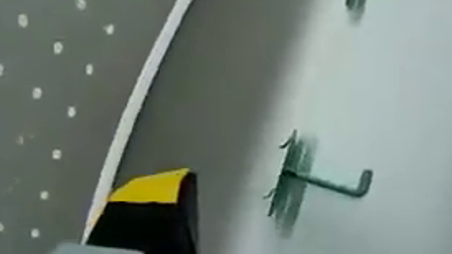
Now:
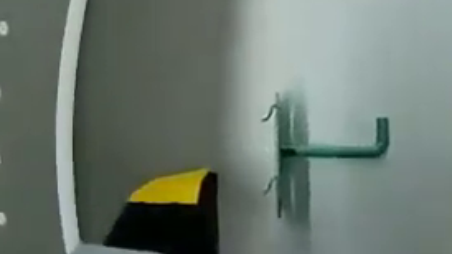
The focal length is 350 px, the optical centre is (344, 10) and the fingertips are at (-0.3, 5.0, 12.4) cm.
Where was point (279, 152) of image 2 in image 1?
[282, 171]
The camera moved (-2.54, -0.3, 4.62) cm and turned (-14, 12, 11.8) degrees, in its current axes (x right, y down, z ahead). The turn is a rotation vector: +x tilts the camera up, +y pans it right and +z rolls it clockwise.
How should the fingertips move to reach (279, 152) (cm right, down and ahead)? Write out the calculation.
In image 1: (282, 171)
Lens distortion: too large to triangulate
Depth: about 12.2 cm
Right of the camera: about -2.4 cm
Down from the camera: about 5.3 cm
From the fingertips = (right, down, depth) - fingertips = (-2.4, 5.3, 12.2) - (-0.3, 5.0, 12.4) = (-2.1, 0.3, -0.2) cm
Between the fingers? maybe
